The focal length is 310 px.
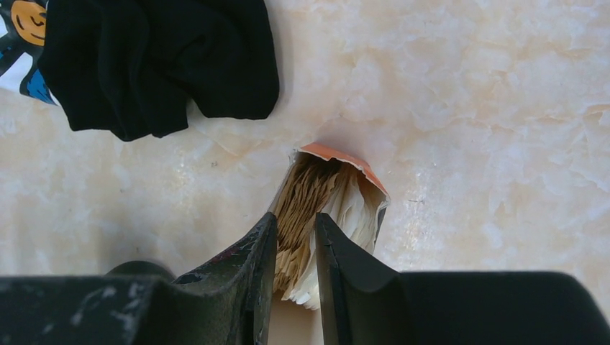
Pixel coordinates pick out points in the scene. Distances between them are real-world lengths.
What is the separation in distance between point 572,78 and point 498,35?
0.226 ft

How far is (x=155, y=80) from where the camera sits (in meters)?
0.234

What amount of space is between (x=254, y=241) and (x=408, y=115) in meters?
0.208

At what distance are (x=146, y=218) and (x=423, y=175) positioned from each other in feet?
0.878

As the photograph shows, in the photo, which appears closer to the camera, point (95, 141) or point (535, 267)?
point (535, 267)

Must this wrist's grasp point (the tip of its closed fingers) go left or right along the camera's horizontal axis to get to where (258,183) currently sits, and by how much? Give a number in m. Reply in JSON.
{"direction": "left", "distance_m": 0.039}

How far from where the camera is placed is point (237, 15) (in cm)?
23.7

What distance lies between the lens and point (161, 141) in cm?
29.5

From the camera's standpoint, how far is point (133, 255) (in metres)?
0.316

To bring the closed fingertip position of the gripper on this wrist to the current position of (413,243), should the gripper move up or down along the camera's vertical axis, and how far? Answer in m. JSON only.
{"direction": "down", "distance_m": 0.042}

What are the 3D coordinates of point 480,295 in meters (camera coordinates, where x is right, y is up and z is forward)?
(0.018, -0.013, 0.032)

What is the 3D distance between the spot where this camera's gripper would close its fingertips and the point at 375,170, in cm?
14.5

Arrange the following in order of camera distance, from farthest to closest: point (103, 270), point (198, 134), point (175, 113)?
point (103, 270) → point (198, 134) → point (175, 113)

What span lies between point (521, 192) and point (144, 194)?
34.7cm

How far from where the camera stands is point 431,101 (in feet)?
0.862

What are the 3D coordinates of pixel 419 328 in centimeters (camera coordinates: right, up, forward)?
(1.2, -1.7, 3.3)

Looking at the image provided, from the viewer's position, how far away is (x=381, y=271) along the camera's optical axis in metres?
0.080

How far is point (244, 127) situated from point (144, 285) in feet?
0.852

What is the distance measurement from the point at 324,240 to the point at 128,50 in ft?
0.645

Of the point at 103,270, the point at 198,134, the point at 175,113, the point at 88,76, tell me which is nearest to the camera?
the point at 88,76

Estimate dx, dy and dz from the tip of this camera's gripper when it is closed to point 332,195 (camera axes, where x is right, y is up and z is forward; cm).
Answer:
(1.9, 0.9, 2.2)

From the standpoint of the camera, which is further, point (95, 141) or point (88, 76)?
point (95, 141)

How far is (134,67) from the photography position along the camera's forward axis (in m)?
0.216

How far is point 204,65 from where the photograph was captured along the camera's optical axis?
23.6 cm

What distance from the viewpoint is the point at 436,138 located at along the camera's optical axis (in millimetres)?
267

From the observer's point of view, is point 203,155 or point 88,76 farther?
point 203,155

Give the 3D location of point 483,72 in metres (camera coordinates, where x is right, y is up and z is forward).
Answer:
(0.147, 0.085, 0.255)
